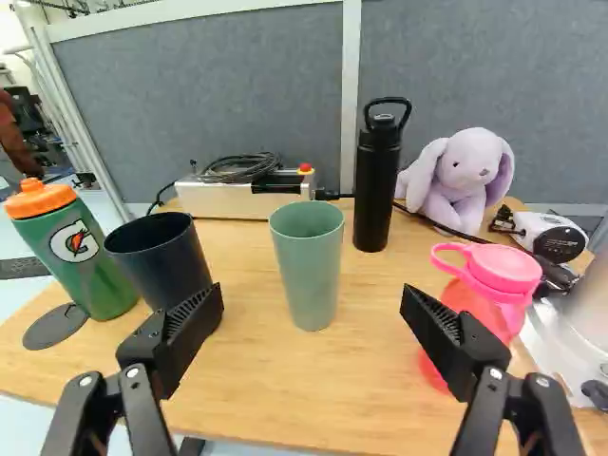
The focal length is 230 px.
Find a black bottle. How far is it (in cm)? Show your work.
Position in the image: (376, 180)
Edges: (355, 169), (396, 177)
Apparent size = √((396 - 355)² + (177 - 169)²) = 42 px
Physical size ≈ 6.8 cm
Depth = focal length · physical size / apparent size = 230 · 6.8 / 42 = 37.2 cm
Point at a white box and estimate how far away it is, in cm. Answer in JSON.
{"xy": [223, 199], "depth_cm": 54.2}
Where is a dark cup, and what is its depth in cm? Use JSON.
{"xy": [166, 261], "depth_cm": 22.7}
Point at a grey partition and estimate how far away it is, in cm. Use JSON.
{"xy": [209, 104], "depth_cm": 61.7}
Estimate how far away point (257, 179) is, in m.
0.54
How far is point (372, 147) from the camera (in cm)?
34.4
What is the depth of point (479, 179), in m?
0.41
